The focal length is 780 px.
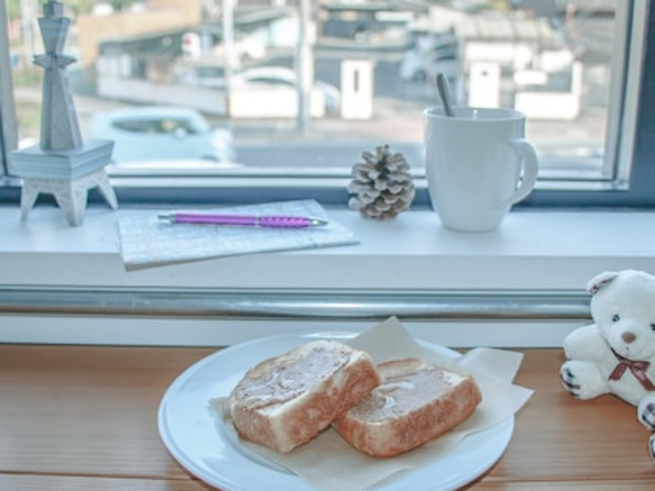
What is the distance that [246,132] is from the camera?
1.13m

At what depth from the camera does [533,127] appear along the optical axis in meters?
1.07

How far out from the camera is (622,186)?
105cm

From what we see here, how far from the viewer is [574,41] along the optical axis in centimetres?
106

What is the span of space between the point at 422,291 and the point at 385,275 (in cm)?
5

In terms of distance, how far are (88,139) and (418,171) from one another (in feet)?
1.48

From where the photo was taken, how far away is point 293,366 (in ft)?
2.29

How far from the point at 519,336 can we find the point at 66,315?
0.52 metres

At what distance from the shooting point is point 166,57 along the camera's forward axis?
1.10 meters

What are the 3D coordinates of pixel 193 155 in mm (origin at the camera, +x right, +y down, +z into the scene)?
(-196, -131, 1145)

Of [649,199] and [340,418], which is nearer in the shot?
[340,418]

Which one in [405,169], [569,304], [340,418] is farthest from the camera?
[405,169]

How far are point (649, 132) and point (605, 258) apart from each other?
24cm

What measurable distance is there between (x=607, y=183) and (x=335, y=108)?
39cm

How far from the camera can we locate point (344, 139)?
3.67ft

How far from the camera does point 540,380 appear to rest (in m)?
0.80

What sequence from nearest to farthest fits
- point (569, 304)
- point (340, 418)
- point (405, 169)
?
1. point (340, 418)
2. point (569, 304)
3. point (405, 169)

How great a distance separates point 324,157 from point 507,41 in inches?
11.9

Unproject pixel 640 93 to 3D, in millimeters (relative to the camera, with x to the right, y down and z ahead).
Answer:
(405, -197, 997)

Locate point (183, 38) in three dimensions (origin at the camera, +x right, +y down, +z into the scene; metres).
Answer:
(-0.20, -0.29, 1.08)

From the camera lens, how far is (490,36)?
1076 millimetres
